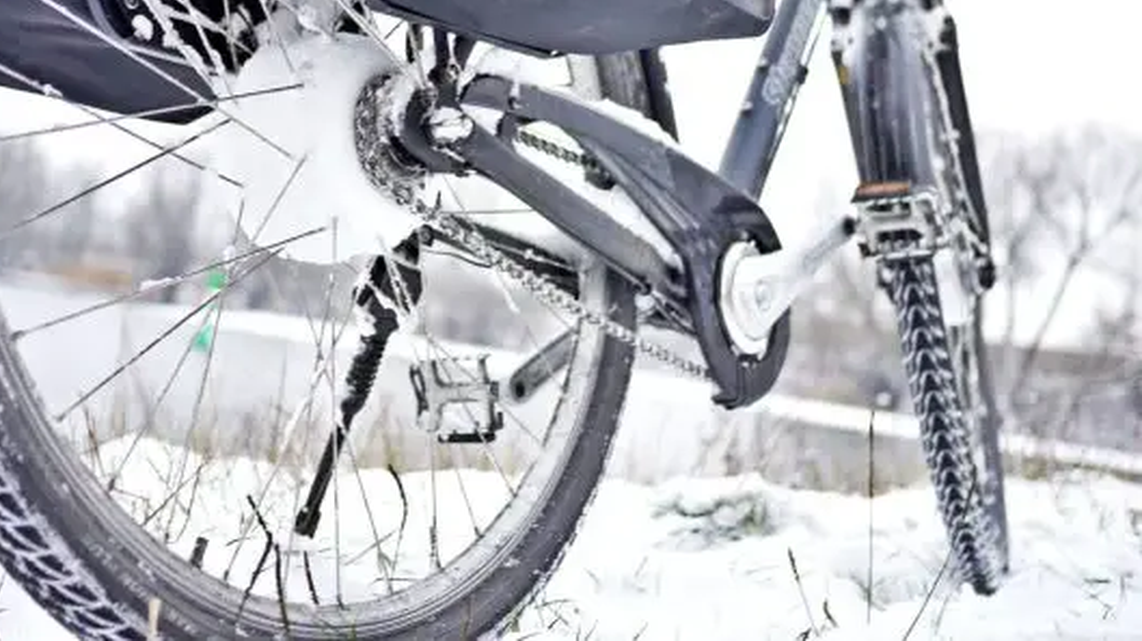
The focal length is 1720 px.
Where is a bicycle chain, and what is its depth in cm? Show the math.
Position in the image: (521, 273)
Opposite edges: (374, 173), (707, 376)
Span in pixels = sqrt((707 - 374)**2 + (376 - 173)**2) = 390 px
True span ~ 33.4 cm
Distance = focal length * true span / span in pixels = 1720 * 33.4 / 390 = 147.3 cm
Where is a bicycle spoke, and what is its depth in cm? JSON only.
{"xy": [102, 184], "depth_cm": 137.3}
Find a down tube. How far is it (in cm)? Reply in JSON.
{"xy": [793, 29], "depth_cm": 183.8}
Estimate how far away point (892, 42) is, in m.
2.03
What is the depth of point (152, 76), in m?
1.39
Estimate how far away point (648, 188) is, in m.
1.58
